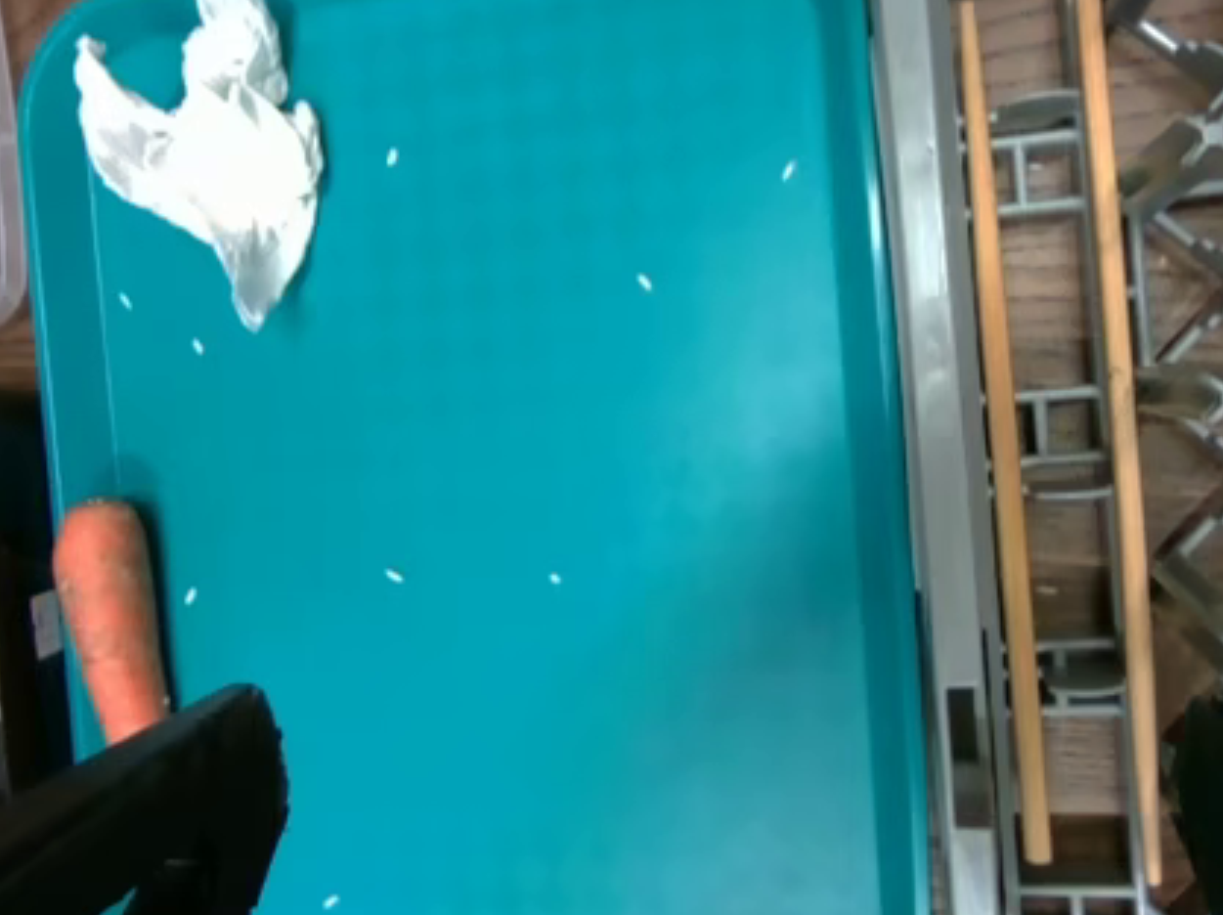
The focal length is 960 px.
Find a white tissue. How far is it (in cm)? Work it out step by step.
Pixel: (215, 162)
Endpoints: (128, 200), (316, 117)
Apparent size = √((316 - 128)² + (200 - 117)²) = 206 px
Actual size ≈ 6.4 cm
Distance from the camera = focal length · actual size / apparent size = 960 · 6.4 / 206 = 29.8 cm
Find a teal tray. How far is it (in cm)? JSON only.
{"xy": [599, 714], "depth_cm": 31.1}
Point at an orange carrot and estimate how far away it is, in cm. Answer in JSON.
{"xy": [104, 573], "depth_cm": 32.3}
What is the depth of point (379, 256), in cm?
32.2
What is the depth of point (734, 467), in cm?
29.9
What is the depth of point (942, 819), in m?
0.20
